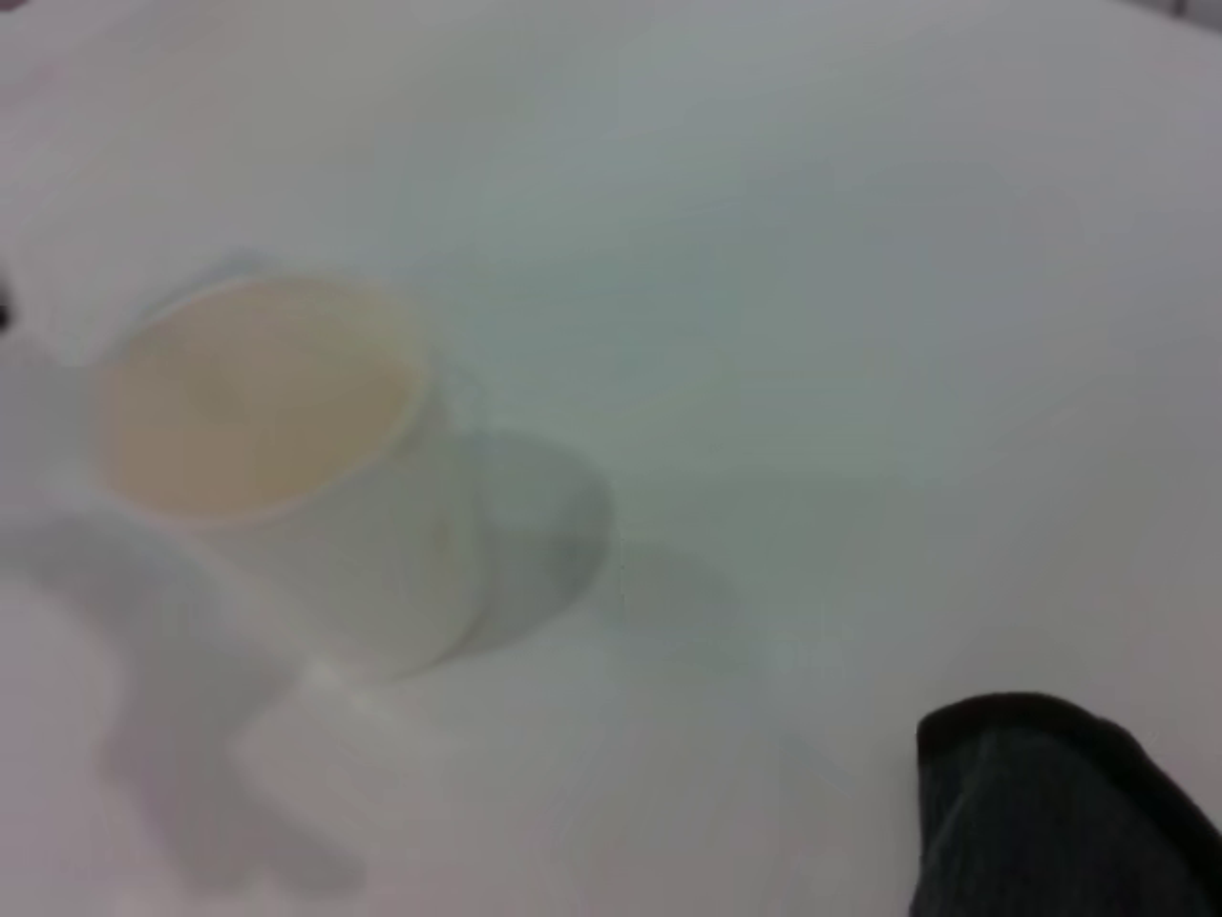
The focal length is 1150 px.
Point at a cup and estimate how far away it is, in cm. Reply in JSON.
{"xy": [358, 564], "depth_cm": 24.8}
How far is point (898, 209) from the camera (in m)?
0.372
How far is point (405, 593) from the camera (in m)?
0.266
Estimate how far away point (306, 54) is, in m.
0.499
